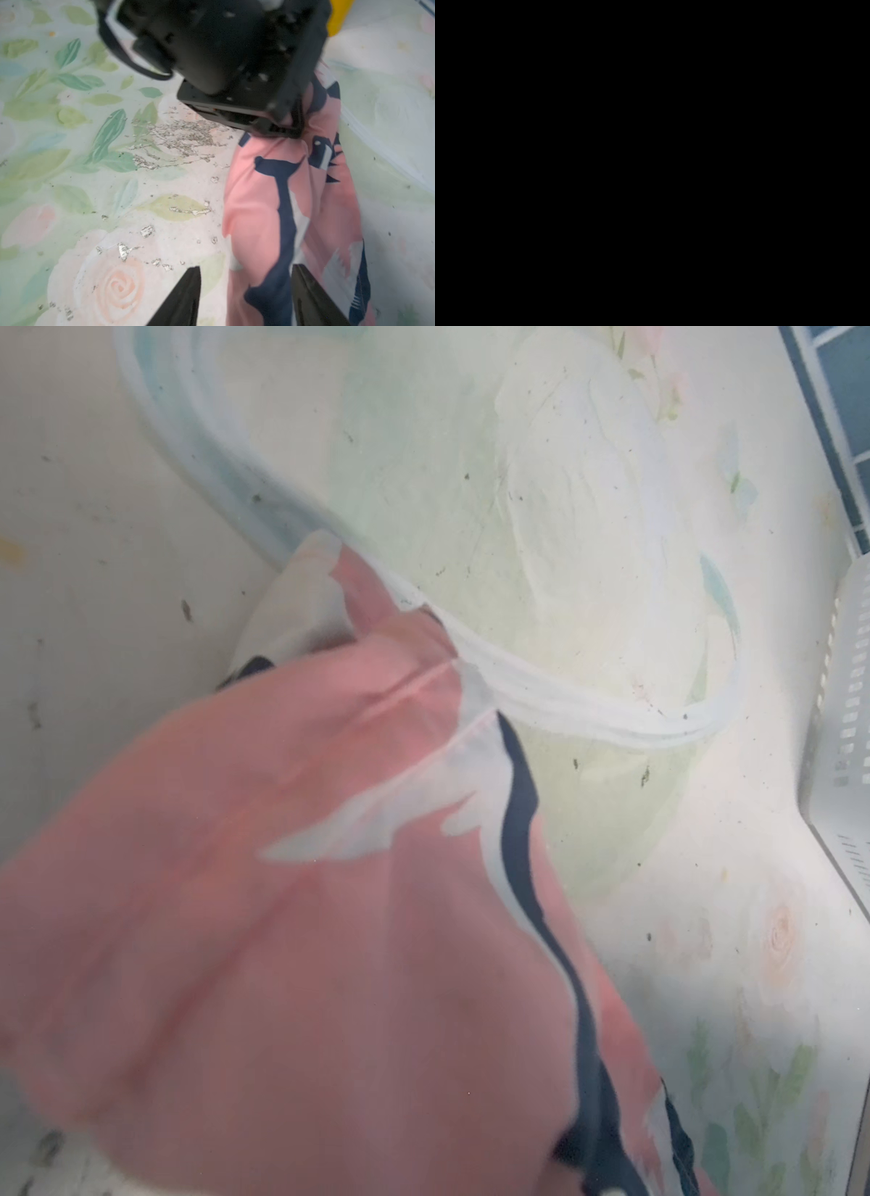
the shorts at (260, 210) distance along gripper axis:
1.6 inches
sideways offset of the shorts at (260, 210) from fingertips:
0.5 inches to the right
